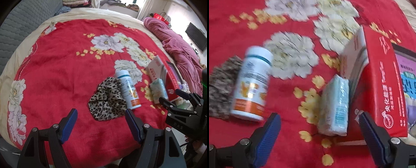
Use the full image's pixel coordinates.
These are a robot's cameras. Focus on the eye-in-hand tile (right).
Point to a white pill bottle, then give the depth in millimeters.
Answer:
(250, 87), 164 millimeters

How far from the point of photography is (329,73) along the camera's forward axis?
0.781 feet

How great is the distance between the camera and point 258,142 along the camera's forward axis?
78 millimetres

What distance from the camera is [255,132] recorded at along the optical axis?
90mm

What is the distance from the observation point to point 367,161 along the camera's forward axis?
0.578 feet

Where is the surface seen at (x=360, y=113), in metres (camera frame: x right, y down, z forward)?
(0.056, 0.035, 0.146)

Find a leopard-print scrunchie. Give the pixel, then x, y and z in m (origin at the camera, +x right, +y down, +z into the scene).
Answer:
[217, 90], at (-0.136, 0.010, 0.155)

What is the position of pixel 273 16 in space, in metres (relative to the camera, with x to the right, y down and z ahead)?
(-0.100, -0.166, 0.289)

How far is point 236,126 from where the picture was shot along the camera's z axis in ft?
0.549

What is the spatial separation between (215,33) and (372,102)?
336 mm

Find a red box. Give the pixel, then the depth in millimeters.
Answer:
(381, 83), 148 millimeters

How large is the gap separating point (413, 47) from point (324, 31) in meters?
0.324

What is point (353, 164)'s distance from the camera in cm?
16.8

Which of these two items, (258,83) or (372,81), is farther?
(258,83)

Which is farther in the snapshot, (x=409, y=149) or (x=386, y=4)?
(x=386, y=4)

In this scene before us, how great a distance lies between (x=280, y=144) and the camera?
166 mm

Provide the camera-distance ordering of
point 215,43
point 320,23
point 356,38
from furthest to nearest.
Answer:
1. point 320,23
2. point 215,43
3. point 356,38

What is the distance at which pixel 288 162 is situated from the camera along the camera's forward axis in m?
0.153

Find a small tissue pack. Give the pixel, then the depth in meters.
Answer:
(335, 107), 0.160 meters

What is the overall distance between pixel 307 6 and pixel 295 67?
0.712 ft

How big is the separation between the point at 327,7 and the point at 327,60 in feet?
0.677
